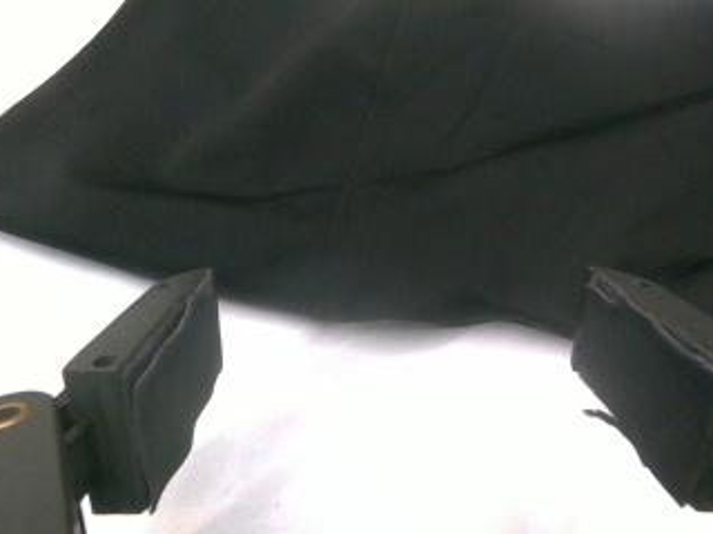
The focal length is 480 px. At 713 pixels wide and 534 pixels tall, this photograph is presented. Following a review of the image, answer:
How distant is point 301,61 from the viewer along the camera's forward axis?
7.53 inches

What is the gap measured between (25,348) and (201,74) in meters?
0.12

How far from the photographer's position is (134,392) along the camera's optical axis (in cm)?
6.6

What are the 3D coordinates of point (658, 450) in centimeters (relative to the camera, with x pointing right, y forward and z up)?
(4.7, 7.6, -2.9)

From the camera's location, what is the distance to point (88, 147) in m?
0.16

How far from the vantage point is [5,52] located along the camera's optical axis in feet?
0.60

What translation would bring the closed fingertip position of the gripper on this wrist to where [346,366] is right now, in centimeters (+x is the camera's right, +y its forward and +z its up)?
(-1.1, 2.2, -2.1)

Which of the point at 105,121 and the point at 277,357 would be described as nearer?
the point at 277,357

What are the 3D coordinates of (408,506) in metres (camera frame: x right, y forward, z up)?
(0.013, 0.117, -0.058)

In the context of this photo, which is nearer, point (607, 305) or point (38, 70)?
point (607, 305)

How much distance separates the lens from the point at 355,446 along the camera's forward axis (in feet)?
0.41

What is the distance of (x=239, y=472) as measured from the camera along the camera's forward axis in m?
0.12

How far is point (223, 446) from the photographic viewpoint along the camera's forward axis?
0.389ft

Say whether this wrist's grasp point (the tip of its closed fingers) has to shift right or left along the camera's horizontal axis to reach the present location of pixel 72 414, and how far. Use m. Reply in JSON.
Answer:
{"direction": "left", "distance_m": 0.047}

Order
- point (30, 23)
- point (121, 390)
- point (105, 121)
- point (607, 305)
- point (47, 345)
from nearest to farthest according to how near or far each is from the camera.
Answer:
point (121, 390) → point (607, 305) → point (47, 345) → point (105, 121) → point (30, 23)

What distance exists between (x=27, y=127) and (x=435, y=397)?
6.44 inches

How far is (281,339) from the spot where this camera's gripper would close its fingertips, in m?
0.03

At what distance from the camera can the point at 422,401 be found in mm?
132

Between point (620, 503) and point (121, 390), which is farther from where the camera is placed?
point (620, 503)

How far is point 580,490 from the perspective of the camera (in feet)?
0.41

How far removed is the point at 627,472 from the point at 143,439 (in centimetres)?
12.2

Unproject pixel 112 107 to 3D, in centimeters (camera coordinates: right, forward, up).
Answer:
(-8.9, 17.4, 5.8)

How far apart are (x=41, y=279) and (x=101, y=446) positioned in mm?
94

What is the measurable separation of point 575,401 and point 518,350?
2.2 centimetres

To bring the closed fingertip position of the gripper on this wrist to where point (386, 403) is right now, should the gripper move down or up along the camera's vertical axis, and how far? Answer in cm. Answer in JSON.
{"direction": "down", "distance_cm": 3.1}

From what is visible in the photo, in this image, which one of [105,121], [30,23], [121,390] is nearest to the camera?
[121,390]
